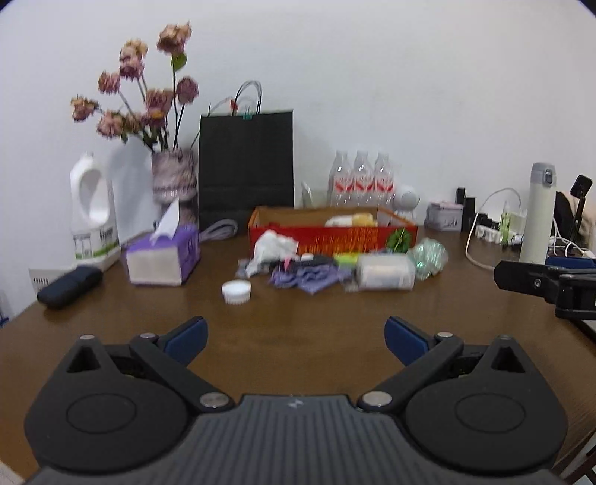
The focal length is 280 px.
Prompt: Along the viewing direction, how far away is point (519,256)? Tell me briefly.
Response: Roughly 53.3 centimeters from the viewpoint.

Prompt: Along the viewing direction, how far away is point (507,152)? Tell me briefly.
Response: About 77.5 centimeters from the camera.

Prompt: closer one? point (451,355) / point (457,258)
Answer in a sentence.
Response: It looks like point (451,355) is nearer.

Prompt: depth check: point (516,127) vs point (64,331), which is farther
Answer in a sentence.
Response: Point (516,127) is farther.

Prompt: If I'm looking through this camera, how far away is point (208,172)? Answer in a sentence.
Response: It's about 66.8 centimeters away.

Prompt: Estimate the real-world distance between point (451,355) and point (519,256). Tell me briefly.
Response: Looks like 68.1 centimeters.

